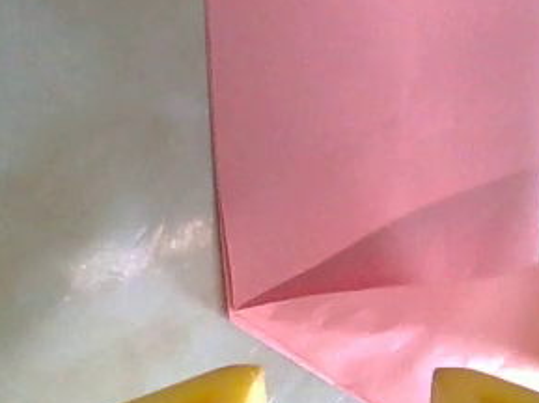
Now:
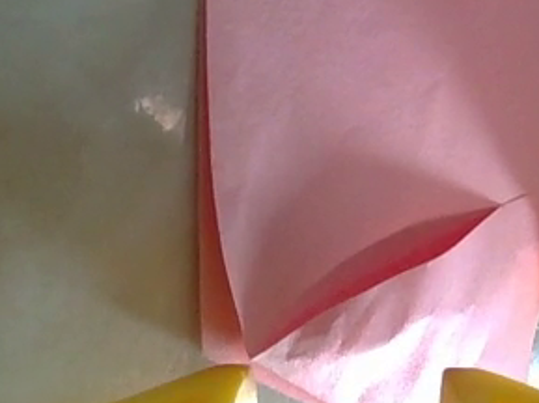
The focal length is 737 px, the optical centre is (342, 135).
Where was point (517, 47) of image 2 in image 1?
[477, 74]
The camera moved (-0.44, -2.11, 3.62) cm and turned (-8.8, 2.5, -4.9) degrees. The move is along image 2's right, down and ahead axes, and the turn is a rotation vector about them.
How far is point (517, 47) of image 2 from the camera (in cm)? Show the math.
Same point in image 1: (477, 74)
Lens distortion: small
With the camera's turn undone = (477, 74) rotated by (8.8, -2.5, 4.9) degrees = (456, -31)
Disparity in y = -31 - 47 = -78 px
Pixels from centre = -31 - 135 = -166 px
Depth = (focal length * move down - pixels from centre * move ahead) / disparity = (737 * (-2.11) - (-166) * 3.62) / (-78) = (-1555.07 - (-600.92)) / (-78) = -954.15 / (-78) = 12.2 cm
